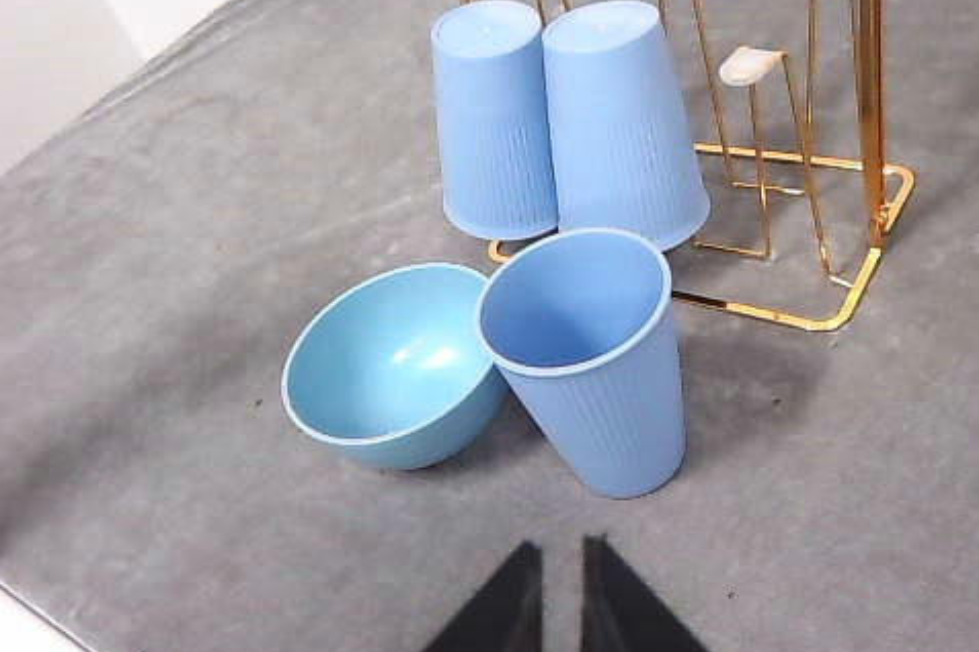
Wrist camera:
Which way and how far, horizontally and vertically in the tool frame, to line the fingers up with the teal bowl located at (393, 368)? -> 91 mm left, 121 mm down.
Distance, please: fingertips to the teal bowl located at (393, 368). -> 397 mm.
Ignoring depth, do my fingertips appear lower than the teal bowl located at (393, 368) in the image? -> Yes.
